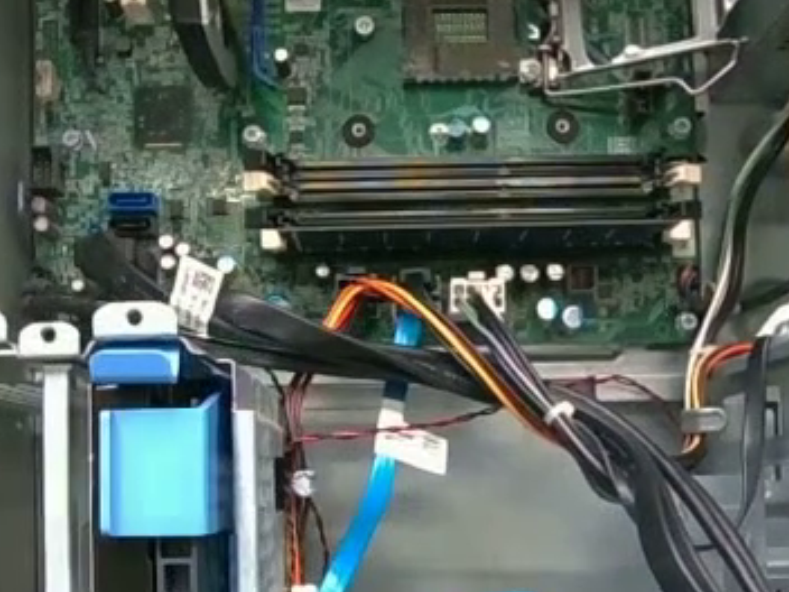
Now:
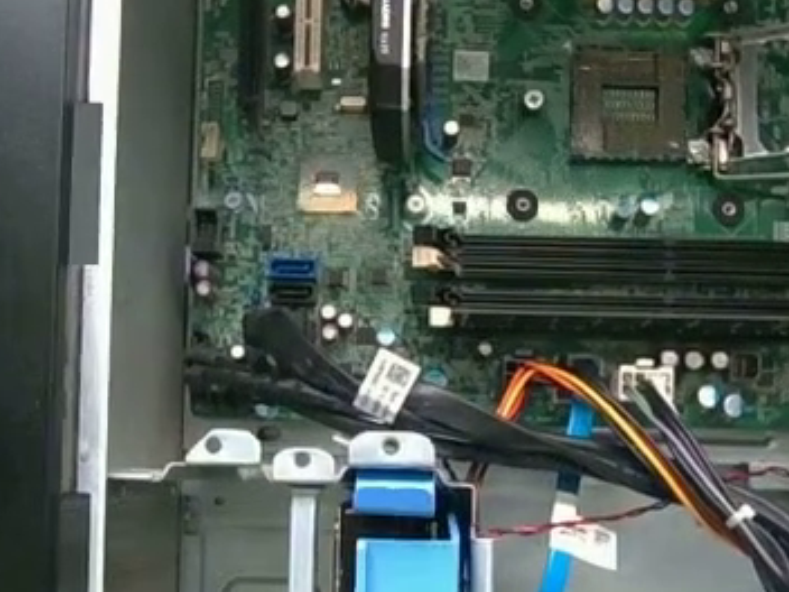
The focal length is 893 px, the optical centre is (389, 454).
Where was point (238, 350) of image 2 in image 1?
[78, 284]
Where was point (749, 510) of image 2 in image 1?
[568, 406]
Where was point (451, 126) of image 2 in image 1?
[281, 54]
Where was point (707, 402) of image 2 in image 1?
[546, 315]
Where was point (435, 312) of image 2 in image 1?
[267, 234]
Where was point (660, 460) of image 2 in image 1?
[477, 361]
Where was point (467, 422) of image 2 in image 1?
[284, 331]
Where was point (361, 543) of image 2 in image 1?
[106, 414]
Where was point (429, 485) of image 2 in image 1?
[171, 353]
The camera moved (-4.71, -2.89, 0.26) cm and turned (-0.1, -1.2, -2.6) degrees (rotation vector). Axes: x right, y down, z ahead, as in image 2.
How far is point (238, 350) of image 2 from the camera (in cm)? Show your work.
Match in image 1: (78, 284)
Lens distortion: small
With the camera's turn undone = (78, 284) rotated by (0.1, 1.2, 2.6) degrees = (107, 270)
Disparity in x = 107 - 238 = -131 px
Pixels from centre = 107 - 389 = -282 px
Depth = (focal length * move right - pixels from centre * move ahead) / disparity = (893 * (-4.71) - (-282) * 0.26) / (-131) = (-4206.03 - (-73.32)) / (-131) = -4132.71 / (-131) = 31.5 cm
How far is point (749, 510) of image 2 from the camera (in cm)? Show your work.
Match in image 1: (568, 406)
Lens distortion: small
With the camera's turn undone = (568, 406) rotated by (0.1, 1.2, 2.6) degrees = (590, 413)
Disparity in x = 590 - 749 = -159 px
Pixels from centre = 590 - 389 = 201 px
Depth = (focal length * move right - pixels from centre * move ahead) / disparity = (893 * (-4.71) - 201 * 0.26) / (-159) = (-4206.03 - 52.26) / (-159) = -4258.29 / (-159) = 26.8 cm
